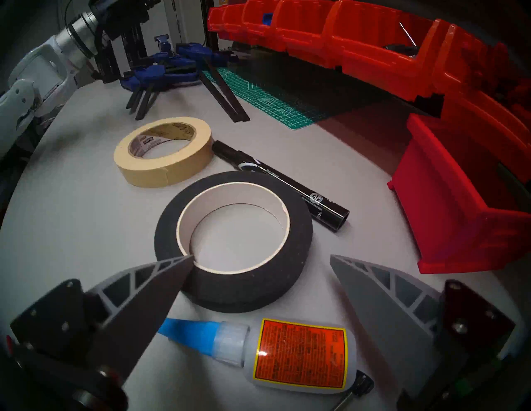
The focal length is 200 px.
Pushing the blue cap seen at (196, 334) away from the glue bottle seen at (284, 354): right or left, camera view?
left
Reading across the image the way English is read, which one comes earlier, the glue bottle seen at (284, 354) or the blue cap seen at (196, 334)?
the blue cap
